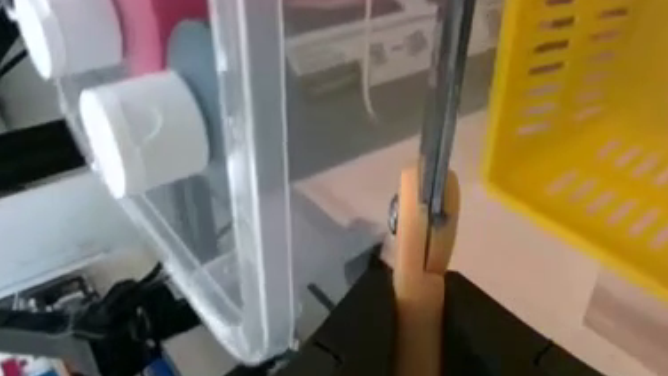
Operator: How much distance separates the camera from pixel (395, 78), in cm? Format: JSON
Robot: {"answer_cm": 15.9}
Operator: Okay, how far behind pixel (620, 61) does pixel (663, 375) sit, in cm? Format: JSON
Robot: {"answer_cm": 3.5}
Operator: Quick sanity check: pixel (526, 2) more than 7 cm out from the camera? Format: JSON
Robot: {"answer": true}
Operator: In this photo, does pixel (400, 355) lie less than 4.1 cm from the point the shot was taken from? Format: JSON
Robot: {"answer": false}
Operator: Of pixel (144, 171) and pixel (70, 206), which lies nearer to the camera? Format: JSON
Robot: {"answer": "pixel (144, 171)"}
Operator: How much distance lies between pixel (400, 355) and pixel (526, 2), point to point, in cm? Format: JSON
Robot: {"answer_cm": 11.3}
